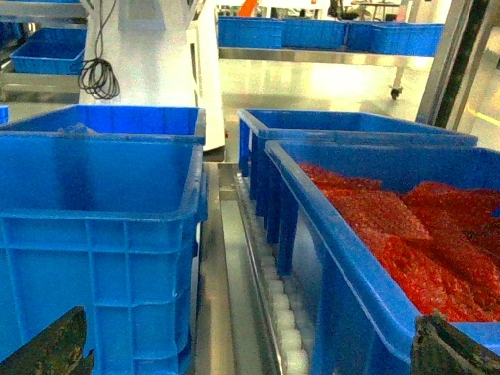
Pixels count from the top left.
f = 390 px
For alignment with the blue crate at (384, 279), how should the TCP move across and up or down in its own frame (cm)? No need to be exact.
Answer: 9 centimetres to the right / 6 centimetres down
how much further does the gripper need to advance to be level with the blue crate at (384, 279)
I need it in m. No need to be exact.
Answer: 0.10 metres
